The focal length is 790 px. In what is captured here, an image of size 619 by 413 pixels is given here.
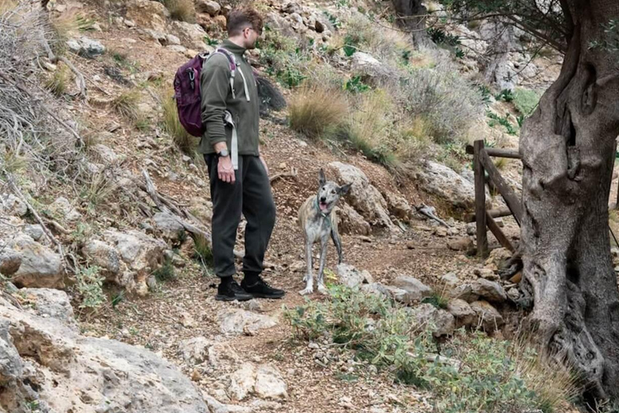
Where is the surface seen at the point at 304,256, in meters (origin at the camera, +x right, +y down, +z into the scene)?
(-0.05, 0.50, 7.86)

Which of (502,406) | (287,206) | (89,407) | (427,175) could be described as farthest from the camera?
(427,175)

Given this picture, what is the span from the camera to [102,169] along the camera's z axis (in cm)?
696

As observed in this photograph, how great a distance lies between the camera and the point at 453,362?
5.00 metres

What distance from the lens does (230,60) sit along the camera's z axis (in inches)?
225

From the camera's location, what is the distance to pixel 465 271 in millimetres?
8043

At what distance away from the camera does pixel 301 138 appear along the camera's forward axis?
35.0ft

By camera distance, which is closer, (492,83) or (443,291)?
(443,291)

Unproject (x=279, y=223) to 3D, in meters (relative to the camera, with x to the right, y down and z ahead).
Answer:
(-0.34, 0.19, 8.66)

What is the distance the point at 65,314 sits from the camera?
4.42 meters

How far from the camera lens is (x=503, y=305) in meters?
7.41

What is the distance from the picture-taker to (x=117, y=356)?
3.58 m

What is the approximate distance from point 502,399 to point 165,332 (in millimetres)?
2233

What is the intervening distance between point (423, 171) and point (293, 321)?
6.62 meters

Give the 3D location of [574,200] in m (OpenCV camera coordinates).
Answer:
(2.44, -0.05, 7.24)

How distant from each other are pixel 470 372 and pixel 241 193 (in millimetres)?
2151

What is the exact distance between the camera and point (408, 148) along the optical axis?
37.8ft

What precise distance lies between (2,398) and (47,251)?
2515 mm

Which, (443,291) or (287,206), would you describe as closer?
(443,291)

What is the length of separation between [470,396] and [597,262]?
3.45 m

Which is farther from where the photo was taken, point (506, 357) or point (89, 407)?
point (506, 357)

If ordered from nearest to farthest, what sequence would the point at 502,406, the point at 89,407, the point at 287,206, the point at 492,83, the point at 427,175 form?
the point at 89,407
the point at 502,406
the point at 287,206
the point at 427,175
the point at 492,83

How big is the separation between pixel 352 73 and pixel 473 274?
22.7ft
